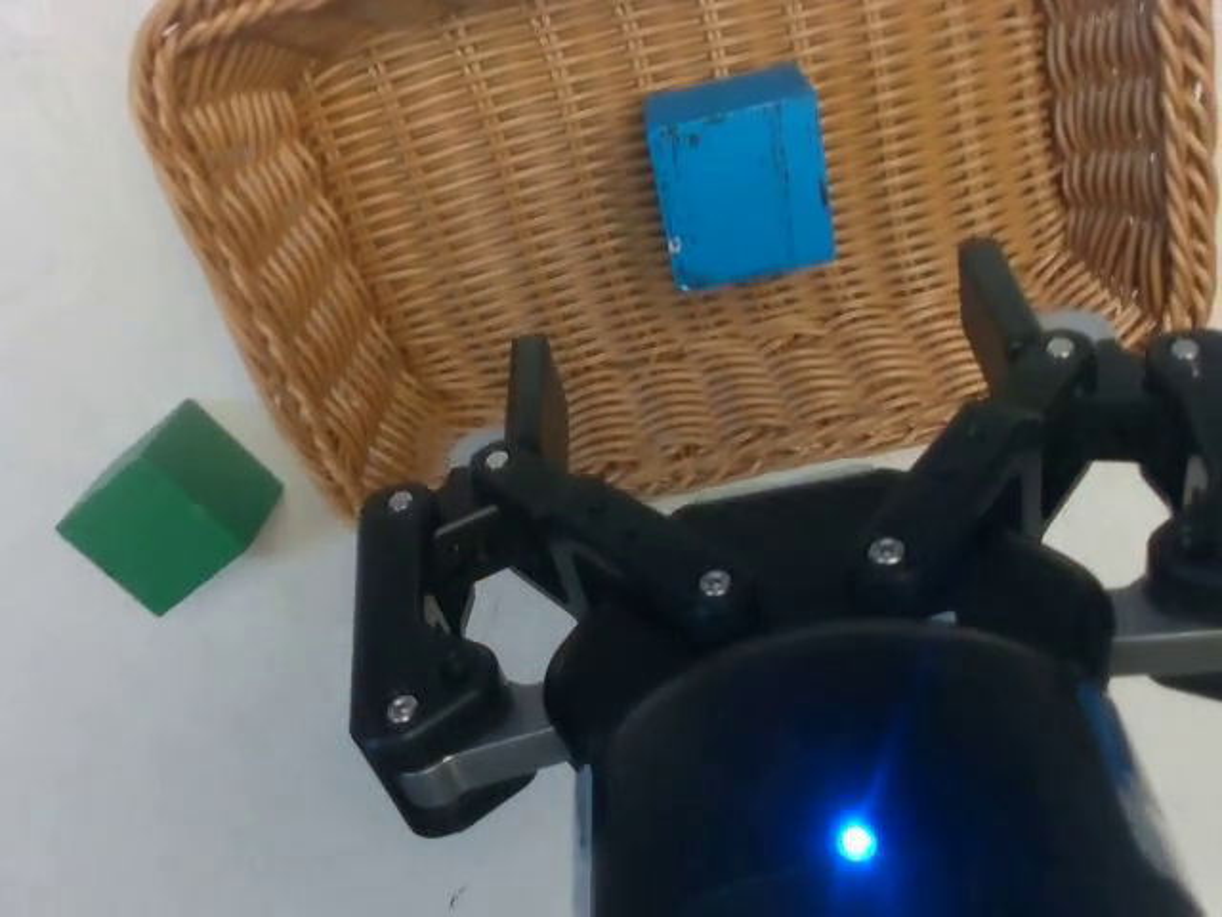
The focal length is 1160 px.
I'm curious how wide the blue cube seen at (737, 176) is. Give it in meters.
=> Close to 0.050 m.
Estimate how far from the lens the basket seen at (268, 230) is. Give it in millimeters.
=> About 374 mm from the camera.
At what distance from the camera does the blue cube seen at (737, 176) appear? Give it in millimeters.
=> Close to 342 mm.
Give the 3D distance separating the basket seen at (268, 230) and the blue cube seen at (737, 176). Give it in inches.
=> Estimated: 5.9 in.
